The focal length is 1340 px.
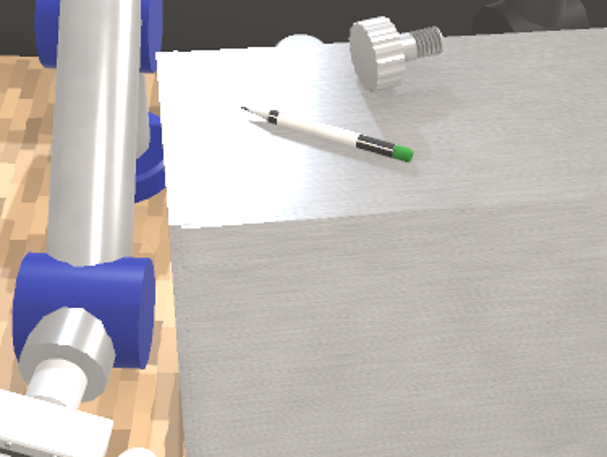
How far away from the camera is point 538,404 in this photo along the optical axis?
0.979 metres

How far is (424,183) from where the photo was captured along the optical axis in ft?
2.759

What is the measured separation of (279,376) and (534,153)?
0.231 metres

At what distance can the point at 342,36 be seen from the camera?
1.466m

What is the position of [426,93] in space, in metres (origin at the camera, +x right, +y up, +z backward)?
(0.084, 0.092, -0.907)

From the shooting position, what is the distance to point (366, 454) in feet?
3.262

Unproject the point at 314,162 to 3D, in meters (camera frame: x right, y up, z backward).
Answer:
(0.007, 0.042, -0.853)

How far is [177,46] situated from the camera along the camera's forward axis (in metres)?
1.482

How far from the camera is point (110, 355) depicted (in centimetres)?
108.1

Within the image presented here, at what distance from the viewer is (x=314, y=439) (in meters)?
0.973

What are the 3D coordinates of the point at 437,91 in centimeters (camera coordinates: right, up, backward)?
(9.2, 9.3, -90.8)

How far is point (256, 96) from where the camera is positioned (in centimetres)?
90.1

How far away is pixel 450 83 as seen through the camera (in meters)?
0.915
